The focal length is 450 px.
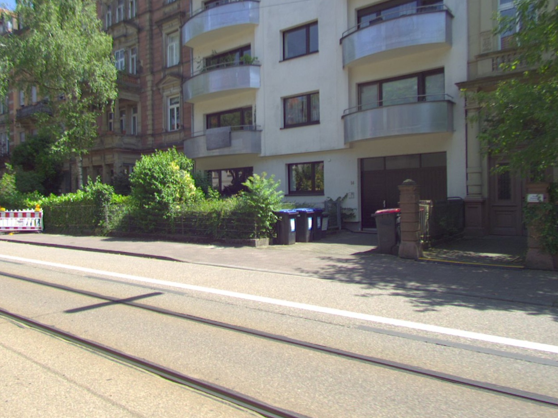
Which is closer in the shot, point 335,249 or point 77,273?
point 77,273

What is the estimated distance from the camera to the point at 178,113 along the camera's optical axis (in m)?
23.6

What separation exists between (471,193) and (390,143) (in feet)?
10.8

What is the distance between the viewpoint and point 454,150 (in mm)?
15799

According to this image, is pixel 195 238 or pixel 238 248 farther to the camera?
pixel 195 238

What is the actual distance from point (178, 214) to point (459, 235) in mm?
9163

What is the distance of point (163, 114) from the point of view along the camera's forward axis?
2440 cm

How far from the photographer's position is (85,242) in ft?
59.1

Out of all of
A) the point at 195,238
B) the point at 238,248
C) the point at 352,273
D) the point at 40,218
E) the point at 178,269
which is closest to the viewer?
the point at 352,273

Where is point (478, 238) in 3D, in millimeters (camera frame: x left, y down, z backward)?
(-6312, 899, -15174)

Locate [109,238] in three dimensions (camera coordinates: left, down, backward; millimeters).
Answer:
(7007, 1193, -17773)

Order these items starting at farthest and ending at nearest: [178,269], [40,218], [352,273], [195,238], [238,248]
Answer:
[40,218] → [195,238] → [238,248] → [178,269] → [352,273]

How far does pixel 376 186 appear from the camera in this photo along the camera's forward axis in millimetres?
17629

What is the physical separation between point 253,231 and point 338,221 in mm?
5110

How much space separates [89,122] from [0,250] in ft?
32.5

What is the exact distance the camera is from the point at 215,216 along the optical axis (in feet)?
47.3

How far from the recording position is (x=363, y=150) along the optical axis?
1764 cm

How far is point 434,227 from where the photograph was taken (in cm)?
1285

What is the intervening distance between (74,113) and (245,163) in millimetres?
9727

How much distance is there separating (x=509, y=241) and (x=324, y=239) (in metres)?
5.71

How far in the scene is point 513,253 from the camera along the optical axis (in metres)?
12.6

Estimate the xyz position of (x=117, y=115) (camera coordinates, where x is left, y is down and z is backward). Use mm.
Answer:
(9089, -5140, -24129)

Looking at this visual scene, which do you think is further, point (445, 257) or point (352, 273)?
point (445, 257)
